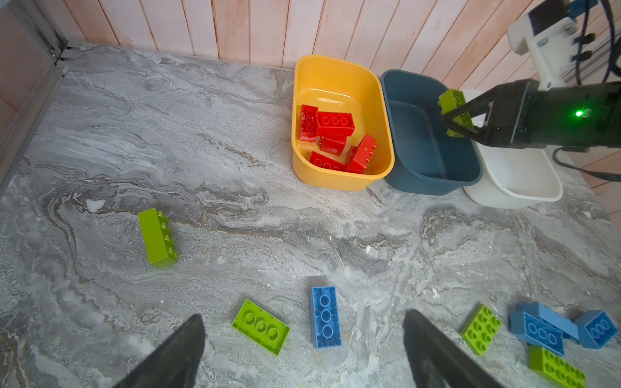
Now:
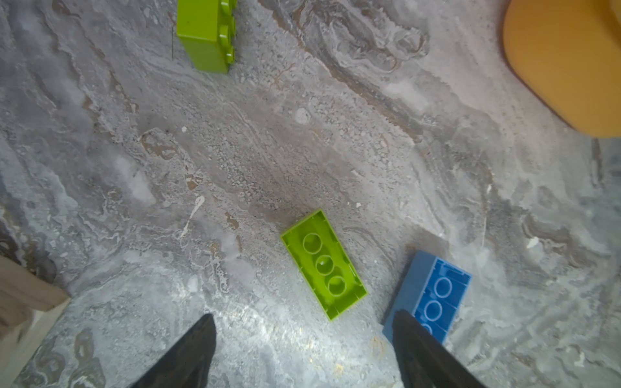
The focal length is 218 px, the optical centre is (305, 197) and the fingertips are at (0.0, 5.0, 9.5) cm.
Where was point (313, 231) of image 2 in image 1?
[248, 312]
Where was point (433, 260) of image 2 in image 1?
[312, 289]
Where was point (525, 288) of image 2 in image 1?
[379, 273]
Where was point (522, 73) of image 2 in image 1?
[316, 184]
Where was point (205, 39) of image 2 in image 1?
[163, 258]
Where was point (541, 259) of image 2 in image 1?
[378, 254]
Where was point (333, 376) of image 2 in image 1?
out of view
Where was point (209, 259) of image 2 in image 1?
[198, 366]
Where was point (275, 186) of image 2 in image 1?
[220, 301]
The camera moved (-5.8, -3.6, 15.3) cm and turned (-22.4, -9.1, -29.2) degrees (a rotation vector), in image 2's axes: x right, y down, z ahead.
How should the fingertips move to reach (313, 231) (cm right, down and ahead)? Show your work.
Match in image 1: (248, 312)
Lens distortion: small, but non-square pixels can throw off triangulation
Depth ≈ 14.2 cm
Right of the camera = (x - centre x) * depth / focal length = (313 - 305) * 14.2 / 218 = 0.5 cm
Down from the camera = (y - centre y) * depth / focal length = (231 - 197) * 14.2 / 218 = 2.2 cm
From the fingertips = (right, down, depth) - fingertips = (0.5, 2.2, 14.2) - (0.0, 5.0, 9.5) = (0.5, -2.8, 4.7) cm
Would the fingertips close on that exact spot? no
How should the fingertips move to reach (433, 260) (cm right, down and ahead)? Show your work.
Match in image 1: (312, 289)
Lens distortion: small
Corrected for the turn = (312, 289) rotated by (22.4, 9.1, 29.2) degrees = (322, 203)
Shift in x = 322 - 433 = -111 px
Pixels from centre = 322 - 305 = 17 px
Depth = (focal length * move right - pixels from centre * move ahead) / shift = (218 * (-5.8) - 17 * 15.3) / (-111) = (-1264.4 - 260.1) / (-111) = -1524.5 / (-111) = 13.7 cm
Right of the camera ≈ 8.1 cm
Down from the camera ≈ 3.7 cm
From the fingertips = (right, down, depth) - fingertips = (8.1, 3.7, 13.7) - (0.0, 5.0, 9.5) = (8.1, -1.3, 4.2) cm
Would the fingertips close on that exact spot? no
